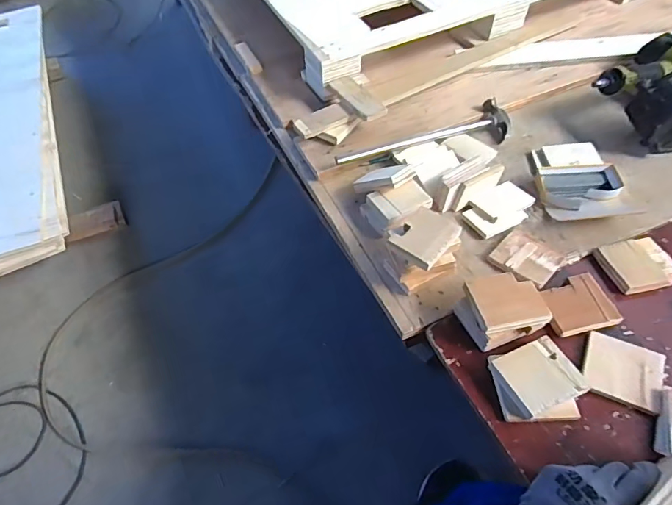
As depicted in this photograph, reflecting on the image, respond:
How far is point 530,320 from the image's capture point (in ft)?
2.068

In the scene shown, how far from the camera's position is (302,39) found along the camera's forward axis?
36.93 inches

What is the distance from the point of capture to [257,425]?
119.0cm

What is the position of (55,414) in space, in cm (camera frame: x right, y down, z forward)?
(-81.0, 46.8, 119.1)

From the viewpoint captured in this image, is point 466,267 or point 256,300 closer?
point 466,267

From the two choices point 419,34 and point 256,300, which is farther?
point 256,300

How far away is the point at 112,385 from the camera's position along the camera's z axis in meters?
1.254

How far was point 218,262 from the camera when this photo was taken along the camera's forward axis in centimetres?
162.5

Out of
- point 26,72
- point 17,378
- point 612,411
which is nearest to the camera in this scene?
point 612,411

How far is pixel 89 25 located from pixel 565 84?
2224mm

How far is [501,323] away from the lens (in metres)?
0.657

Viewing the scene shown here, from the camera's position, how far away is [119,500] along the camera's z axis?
1.051 metres

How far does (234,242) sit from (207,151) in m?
0.397

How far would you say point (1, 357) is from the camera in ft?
4.082

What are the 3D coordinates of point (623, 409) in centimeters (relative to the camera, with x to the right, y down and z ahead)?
(36.1, 20.1, 59.0)

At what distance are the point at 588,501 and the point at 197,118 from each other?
165.2 centimetres

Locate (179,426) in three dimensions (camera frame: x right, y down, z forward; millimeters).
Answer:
(-442, 490, 1190)

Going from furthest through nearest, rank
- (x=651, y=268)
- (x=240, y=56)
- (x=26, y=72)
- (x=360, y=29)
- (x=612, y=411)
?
(x=26, y=72), (x=240, y=56), (x=360, y=29), (x=651, y=268), (x=612, y=411)

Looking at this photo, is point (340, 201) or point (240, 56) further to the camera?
point (240, 56)

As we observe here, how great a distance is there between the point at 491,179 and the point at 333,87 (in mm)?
355

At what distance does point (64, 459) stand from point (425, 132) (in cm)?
122.7

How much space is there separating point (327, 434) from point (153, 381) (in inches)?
21.92

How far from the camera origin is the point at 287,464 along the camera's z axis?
115.8 cm
